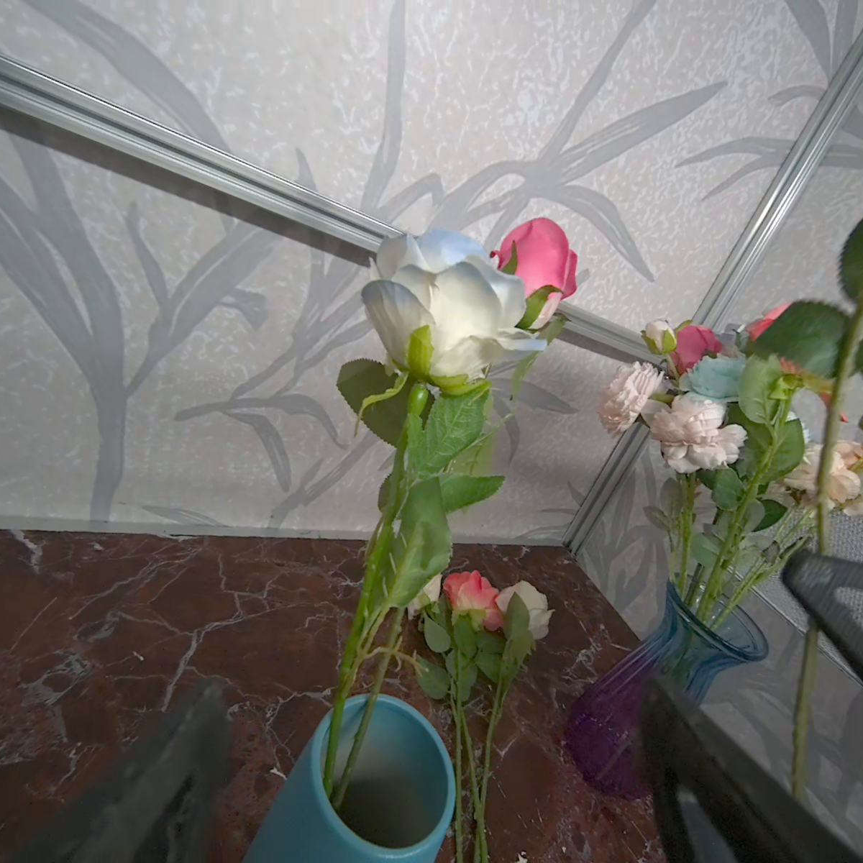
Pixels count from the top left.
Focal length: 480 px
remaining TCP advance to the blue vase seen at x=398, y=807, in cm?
8.2 cm
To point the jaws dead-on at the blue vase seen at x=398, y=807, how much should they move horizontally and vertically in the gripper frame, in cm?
left 1.6 cm / down 19.0 cm
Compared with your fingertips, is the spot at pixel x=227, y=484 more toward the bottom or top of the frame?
top
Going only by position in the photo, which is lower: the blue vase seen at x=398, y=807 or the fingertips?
the blue vase seen at x=398, y=807
